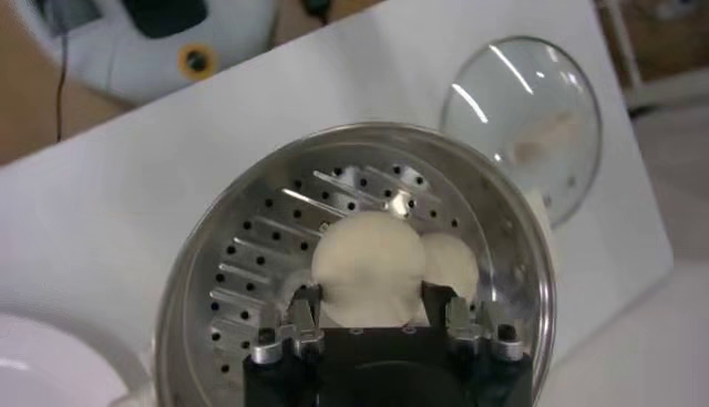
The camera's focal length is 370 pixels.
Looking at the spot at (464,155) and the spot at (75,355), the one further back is the spot at (75,355).
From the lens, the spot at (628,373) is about 20.8 inches away.
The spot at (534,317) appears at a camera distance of 12.2 inches.
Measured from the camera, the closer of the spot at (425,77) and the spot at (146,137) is the spot at (146,137).
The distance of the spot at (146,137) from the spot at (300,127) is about 6.7 inches.
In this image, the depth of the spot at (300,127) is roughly 17.6 inches.
